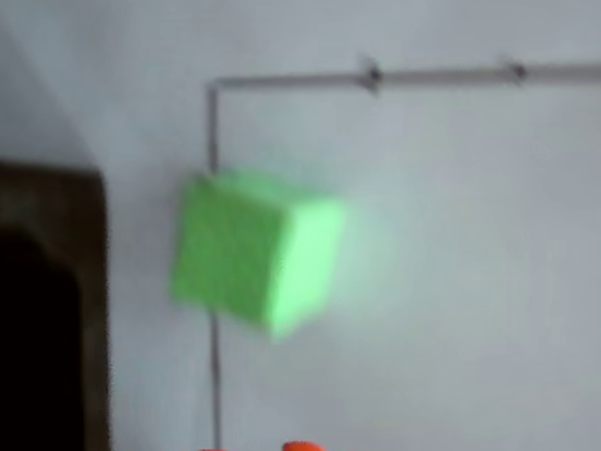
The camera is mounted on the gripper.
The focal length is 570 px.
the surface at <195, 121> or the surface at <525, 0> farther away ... The surface at <195, 121>.
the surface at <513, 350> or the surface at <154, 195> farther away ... The surface at <154, 195>.
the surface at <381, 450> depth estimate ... 0.174 m.
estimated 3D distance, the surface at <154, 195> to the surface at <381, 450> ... 0.113 m.
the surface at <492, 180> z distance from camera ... 0.153 m.
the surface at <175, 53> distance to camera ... 0.191 m.
